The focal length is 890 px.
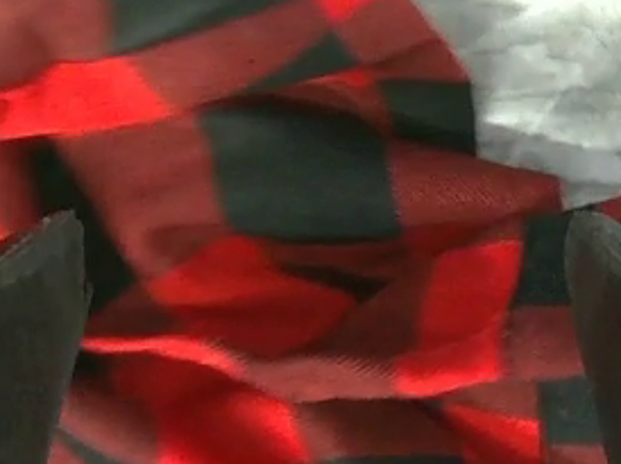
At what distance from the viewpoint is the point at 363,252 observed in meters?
0.202

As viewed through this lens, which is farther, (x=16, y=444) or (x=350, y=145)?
(x=350, y=145)

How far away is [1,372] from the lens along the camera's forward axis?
0.121 meters

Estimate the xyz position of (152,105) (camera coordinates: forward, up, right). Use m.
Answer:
(0.183, 0.026, -0.032)

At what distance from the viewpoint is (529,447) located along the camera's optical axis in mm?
210

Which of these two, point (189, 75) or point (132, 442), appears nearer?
point (189, 75)

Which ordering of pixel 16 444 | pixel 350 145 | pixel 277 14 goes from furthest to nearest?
pixel 350 145, pixel 277 14, pixel 16 444

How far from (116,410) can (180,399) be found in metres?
0.014

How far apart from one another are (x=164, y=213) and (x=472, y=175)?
0.068 m

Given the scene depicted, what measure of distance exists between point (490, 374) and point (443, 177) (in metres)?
0.042

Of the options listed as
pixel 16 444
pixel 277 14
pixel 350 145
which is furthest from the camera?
pixel 350 145

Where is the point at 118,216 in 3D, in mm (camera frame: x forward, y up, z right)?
(202, 4, -43)

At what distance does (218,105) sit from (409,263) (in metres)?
0.055

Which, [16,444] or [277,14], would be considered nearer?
[16,444]

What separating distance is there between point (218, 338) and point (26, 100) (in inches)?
2.55

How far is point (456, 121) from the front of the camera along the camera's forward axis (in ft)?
0.637

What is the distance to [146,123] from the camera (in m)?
0.190

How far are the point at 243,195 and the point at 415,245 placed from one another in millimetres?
40

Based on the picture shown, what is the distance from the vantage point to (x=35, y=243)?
133 millimetres

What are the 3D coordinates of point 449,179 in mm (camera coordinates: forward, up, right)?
(192, 11, 30)

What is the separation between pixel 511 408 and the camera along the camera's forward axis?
0.677 feet

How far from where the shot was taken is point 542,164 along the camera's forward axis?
0.650 feet

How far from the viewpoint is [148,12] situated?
6.55 inches
